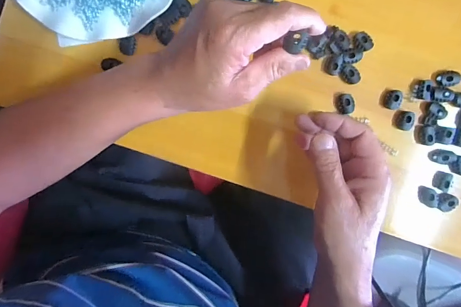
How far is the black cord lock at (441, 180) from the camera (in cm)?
36.4
